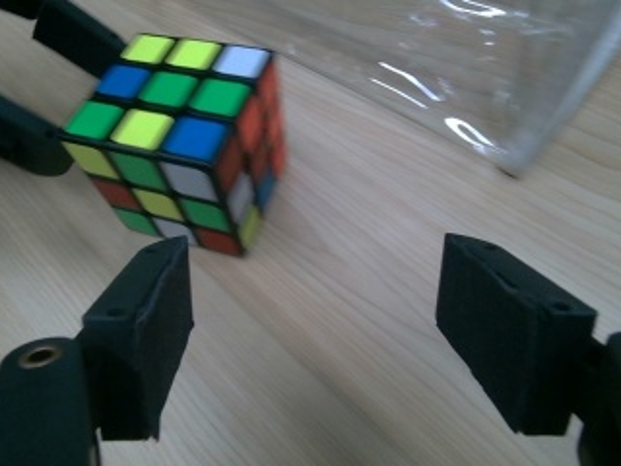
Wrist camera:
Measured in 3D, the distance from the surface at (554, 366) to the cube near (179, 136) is 110 mm.
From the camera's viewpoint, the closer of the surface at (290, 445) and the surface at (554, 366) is the surface at (554, 366).
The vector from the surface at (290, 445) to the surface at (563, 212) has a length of 136 mm.
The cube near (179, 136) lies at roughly 128 mm from the camera.
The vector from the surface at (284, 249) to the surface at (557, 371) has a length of 111 mm.
